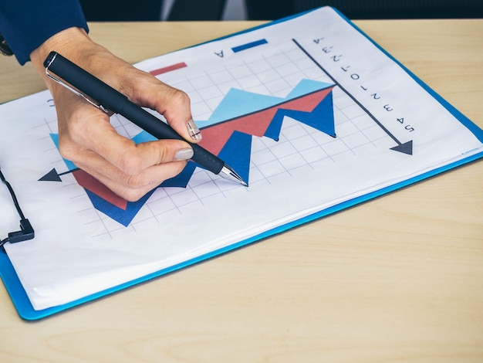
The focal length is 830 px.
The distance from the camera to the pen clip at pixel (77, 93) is 44 cm.
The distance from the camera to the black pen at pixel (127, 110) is 44 cm.
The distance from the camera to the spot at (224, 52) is 56 cm.
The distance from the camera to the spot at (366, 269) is 42 cm.
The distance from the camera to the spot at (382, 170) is 46 cm.
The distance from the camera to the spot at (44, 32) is 50 cm.
